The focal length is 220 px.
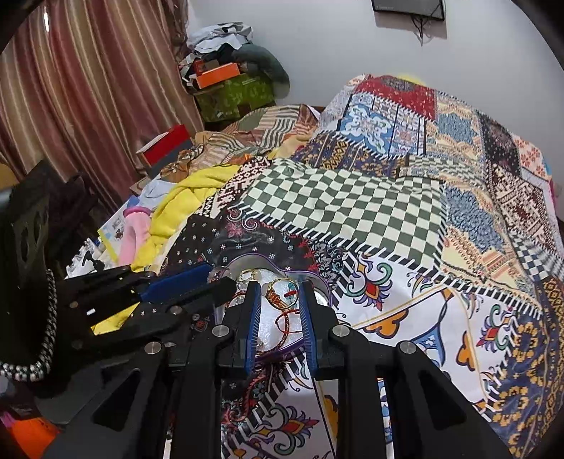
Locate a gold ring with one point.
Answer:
(282,291)

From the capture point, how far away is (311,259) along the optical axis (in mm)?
223

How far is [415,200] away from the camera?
219mm

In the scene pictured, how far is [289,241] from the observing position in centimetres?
24.3

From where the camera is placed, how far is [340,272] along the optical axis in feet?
0.663

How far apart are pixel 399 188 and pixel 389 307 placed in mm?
155

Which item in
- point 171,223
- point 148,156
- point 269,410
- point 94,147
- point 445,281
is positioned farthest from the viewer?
point 94,147

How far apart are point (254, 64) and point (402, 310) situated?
5.217ft

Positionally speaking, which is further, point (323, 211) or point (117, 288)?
point (323, 211)

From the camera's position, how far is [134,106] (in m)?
1.158

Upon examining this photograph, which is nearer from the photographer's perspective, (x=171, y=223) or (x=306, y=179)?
(x=306, y=179)

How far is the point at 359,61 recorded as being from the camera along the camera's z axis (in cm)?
100.3

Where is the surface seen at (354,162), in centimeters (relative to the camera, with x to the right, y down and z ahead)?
(14.7, -13.6, 41.7)

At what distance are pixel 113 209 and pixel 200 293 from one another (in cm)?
172.5

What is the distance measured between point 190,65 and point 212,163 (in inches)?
49.12

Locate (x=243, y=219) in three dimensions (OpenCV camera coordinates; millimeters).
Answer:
(-47, -12, 264)

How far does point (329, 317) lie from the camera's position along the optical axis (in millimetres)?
88

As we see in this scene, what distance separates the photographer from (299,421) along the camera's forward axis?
124mm
